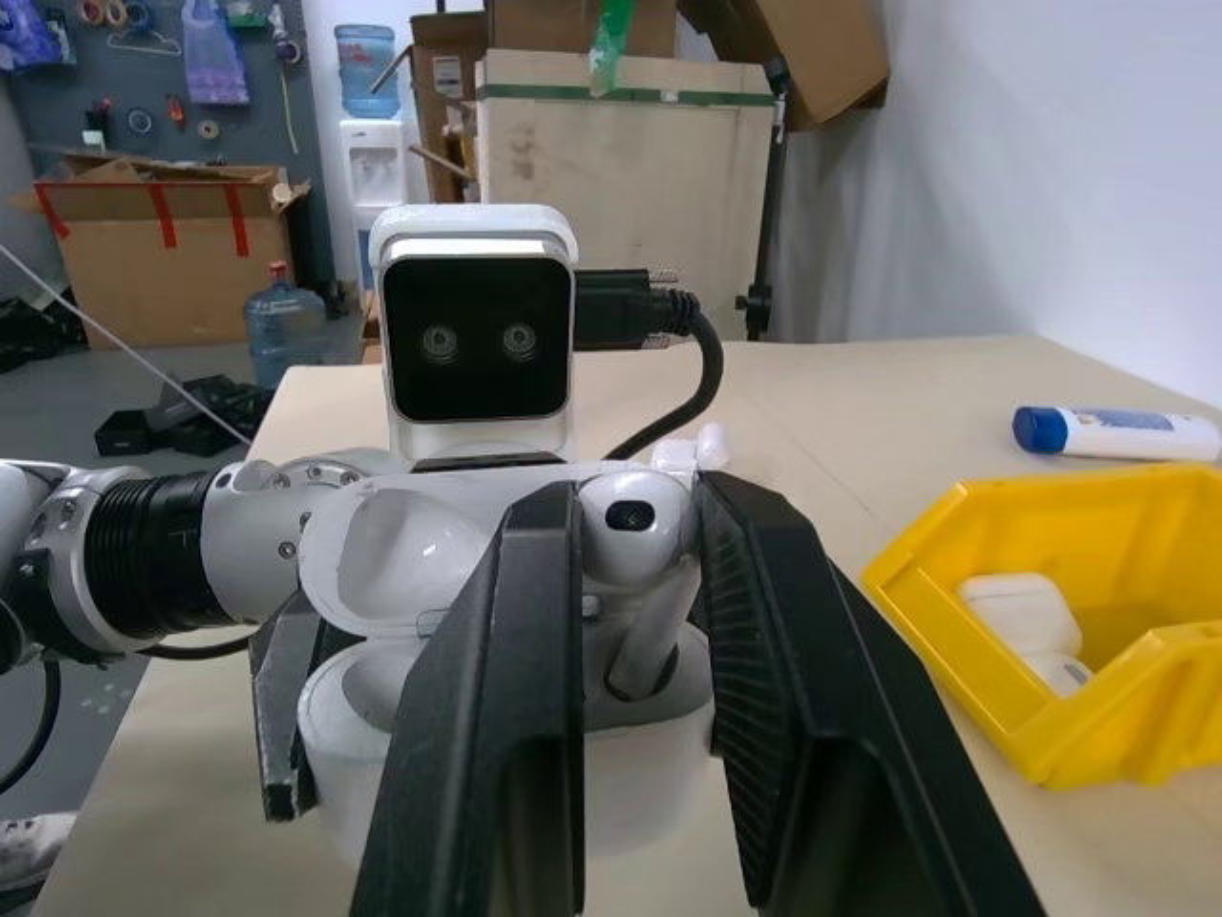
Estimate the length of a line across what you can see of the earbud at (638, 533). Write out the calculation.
Real size: about 1.5 cm
Endpoints: (634, 470), (642, 584)
Size in the image = sqrt((642 - 634)^2 + (584 - 470)^2) = 114 px
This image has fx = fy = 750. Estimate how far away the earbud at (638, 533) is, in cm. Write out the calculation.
Distance = focal length * real size / size in the image = 750 * 1.5 / 114 = 9.9 cm
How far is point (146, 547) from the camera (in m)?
0.233
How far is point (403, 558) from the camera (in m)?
0.109
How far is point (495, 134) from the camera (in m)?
1.037
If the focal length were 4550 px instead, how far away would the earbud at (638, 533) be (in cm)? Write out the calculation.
Distance = focal length * real size / size in the image = 4550 * 1.5 / 114 = 59.9 cm
